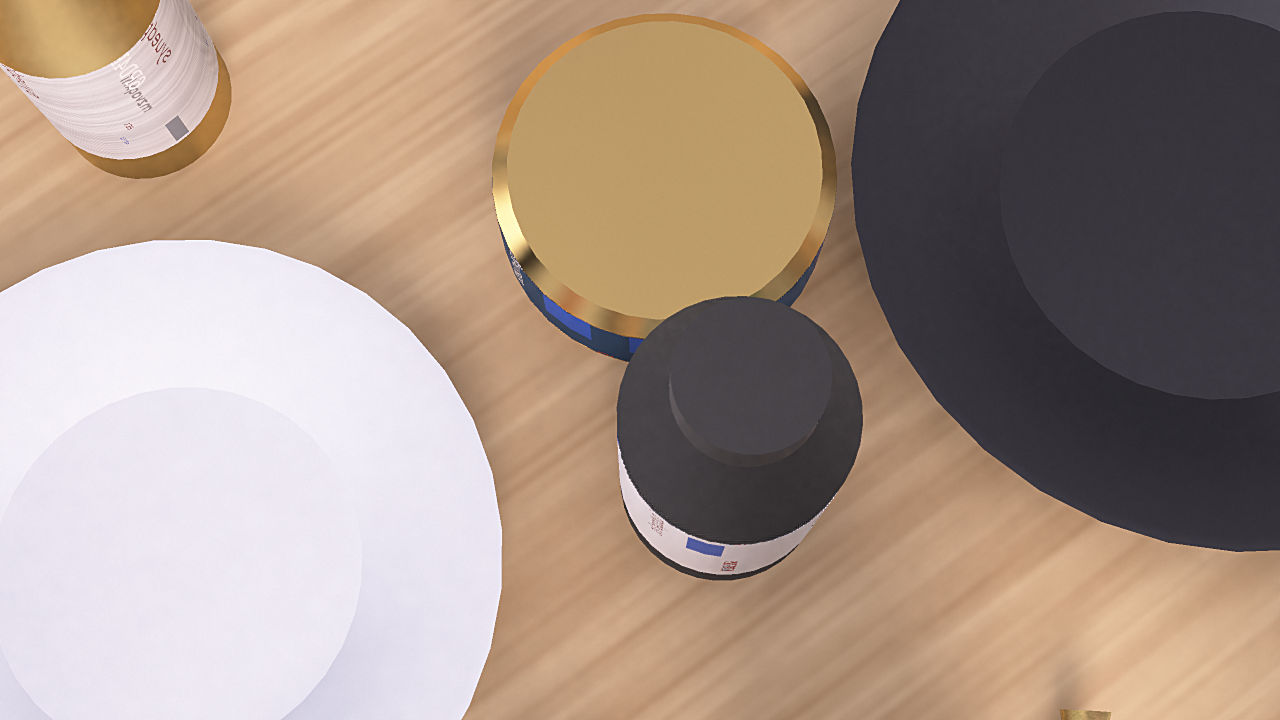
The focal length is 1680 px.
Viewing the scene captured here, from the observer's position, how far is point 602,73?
414mm

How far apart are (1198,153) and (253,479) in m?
0.260

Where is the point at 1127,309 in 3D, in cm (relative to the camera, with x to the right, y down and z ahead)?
(12.6, -1.3, 43.2)

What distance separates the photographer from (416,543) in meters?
0.411

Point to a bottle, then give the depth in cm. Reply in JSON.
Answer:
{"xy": [734, 435], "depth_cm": 30.8}

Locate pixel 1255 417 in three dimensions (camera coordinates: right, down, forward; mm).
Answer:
(155, 15, 423)

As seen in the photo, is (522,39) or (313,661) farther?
(522,39)

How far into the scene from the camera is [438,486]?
41.2cm

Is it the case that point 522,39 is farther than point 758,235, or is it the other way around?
point 522,39

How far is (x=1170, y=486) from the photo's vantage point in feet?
1.347

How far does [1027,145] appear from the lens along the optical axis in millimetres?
443

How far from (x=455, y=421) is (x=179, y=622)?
0.084 metres

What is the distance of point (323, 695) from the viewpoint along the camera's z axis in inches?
16.04

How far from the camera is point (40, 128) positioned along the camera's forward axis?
44.8 centimetres

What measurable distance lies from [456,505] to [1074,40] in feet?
0.674

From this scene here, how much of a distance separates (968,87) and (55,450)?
9.95 inches

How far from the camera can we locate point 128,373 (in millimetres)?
425
